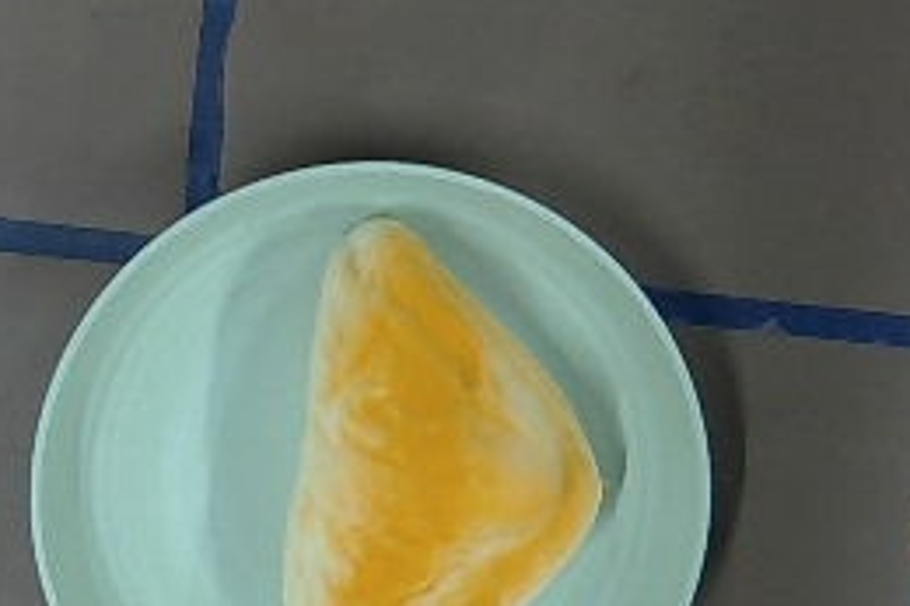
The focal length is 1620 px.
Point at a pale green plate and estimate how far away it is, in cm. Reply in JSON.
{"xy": [176, 394], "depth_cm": 48.8}
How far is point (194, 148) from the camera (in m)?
0.487
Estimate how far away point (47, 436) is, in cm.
47.3
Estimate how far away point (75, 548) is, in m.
0.484
